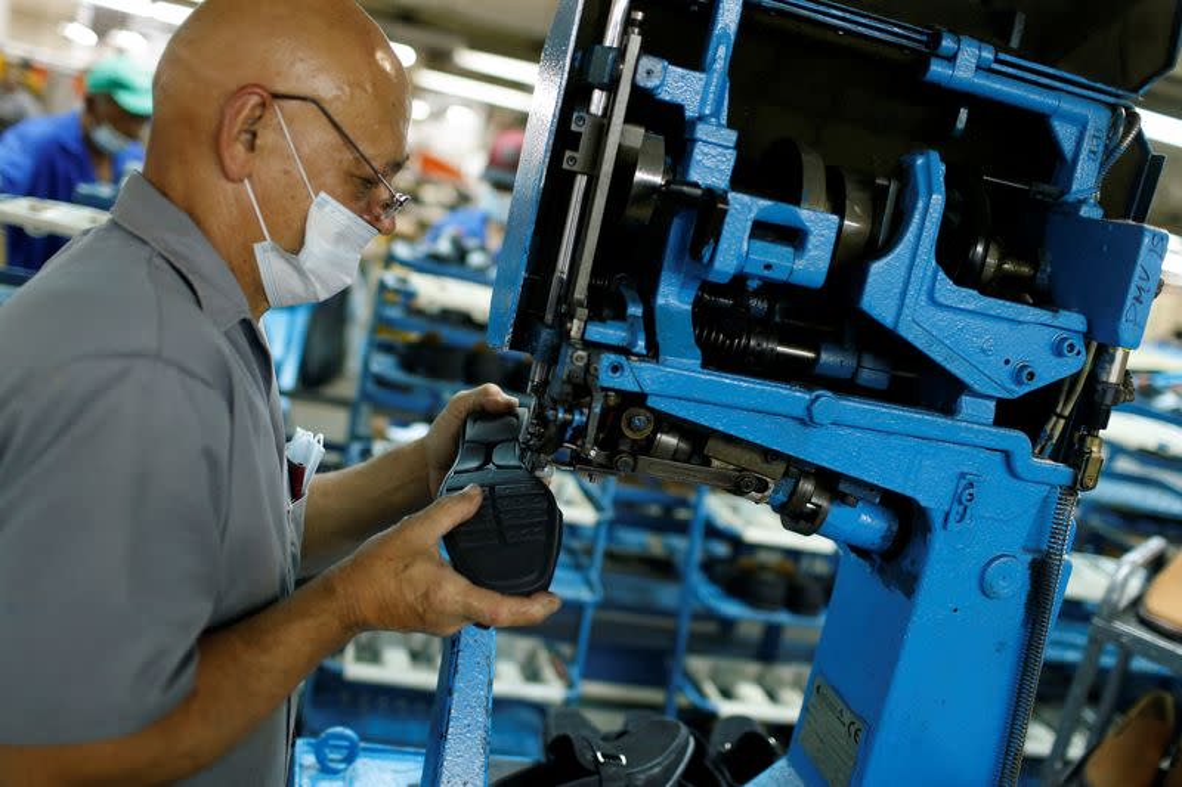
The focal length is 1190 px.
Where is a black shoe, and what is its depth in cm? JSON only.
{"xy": [503, 513], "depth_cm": 82.1}
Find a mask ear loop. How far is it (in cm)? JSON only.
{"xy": [294, 152], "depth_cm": 84.0}
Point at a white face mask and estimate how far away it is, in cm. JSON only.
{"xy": [318, 247], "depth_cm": 88.6}
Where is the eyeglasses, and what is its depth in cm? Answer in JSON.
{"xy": [395, 195], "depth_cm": 92.3}
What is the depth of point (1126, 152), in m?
0.96
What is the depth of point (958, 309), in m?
0.88
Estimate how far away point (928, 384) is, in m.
0.94
